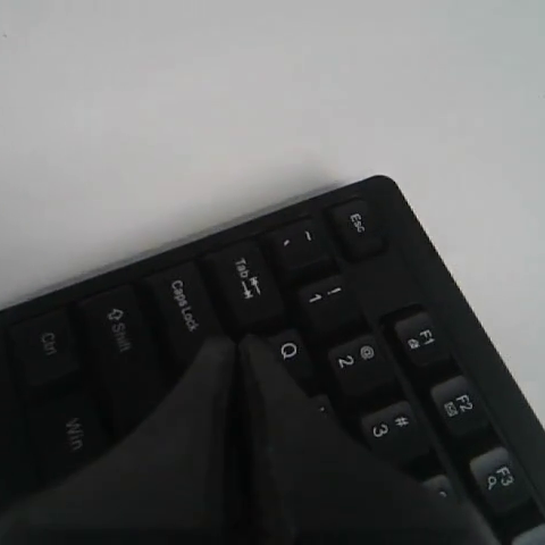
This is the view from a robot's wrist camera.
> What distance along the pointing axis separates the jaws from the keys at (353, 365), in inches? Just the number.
1.2
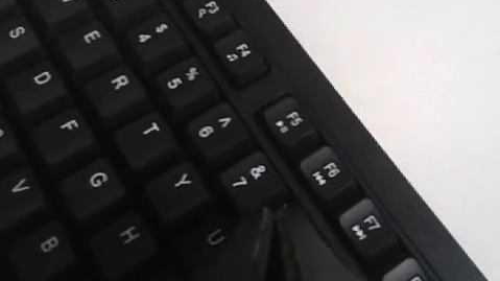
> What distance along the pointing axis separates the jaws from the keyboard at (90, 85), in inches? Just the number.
2.0
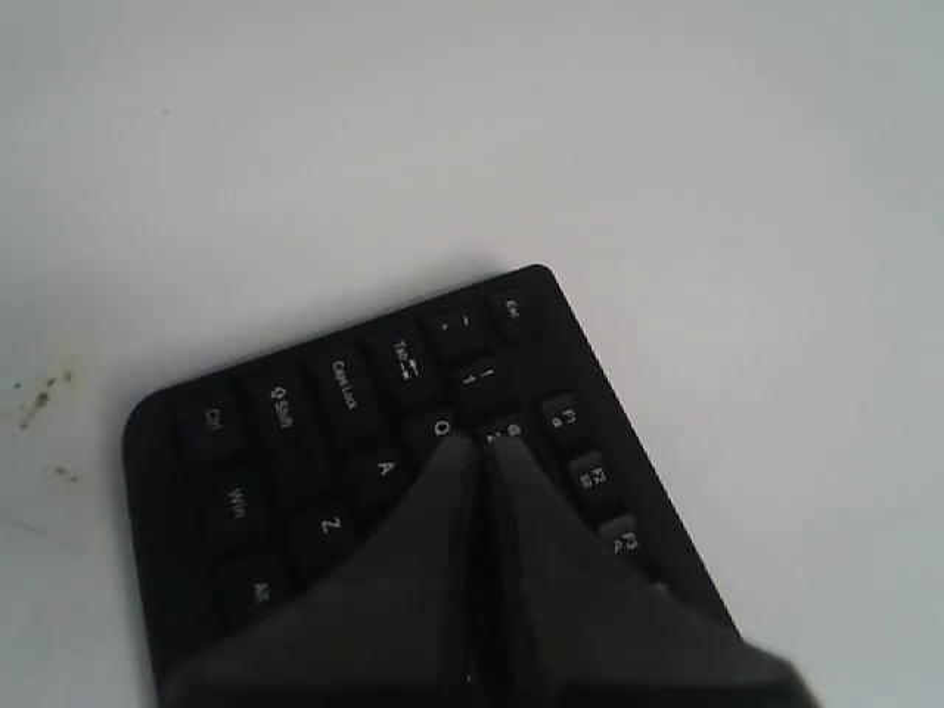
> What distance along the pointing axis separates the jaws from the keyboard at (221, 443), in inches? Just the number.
3.1
